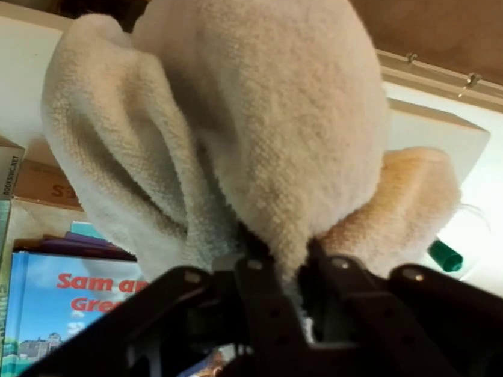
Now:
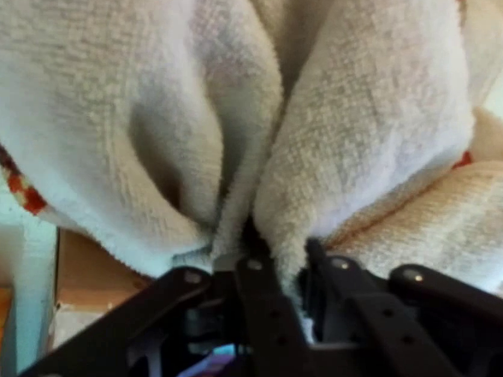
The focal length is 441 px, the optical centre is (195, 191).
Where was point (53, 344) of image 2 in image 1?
[9, 216]
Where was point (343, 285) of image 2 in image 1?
on the gripper
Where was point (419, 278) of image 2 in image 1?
on the gripper
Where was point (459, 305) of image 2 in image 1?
on the gripper
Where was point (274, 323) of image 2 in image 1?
on the gripper
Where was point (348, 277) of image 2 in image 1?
on the gripper
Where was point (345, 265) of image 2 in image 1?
on the gripper
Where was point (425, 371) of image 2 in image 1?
on the gripper
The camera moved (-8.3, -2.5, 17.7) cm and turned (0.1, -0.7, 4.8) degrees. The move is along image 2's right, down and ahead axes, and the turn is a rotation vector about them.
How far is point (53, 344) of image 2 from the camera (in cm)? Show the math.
Match in image 1: (9, 216)
Lens distortion: small
Without the rotation = (9, 216) rotated by (-0.1, 0.7, -4.8) degrees = (18, 232)
Disparity in y = 232 - 344 = -112 px
Pixels from centre = 232 - 191 = 41 px
Depth = (focal length × move down - pixels from centre × move ahead) / disparity = (441 × (-2.5) - 41 × 17.7) / (-112) = (-1102.5 - 725.7) / (-112) = -1828.2 / (-112) = 16.3 cm
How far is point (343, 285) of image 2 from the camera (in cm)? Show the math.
Match in image 1: it moves with the camera, so can't triangulate
Depth ≈ 11.4 cm
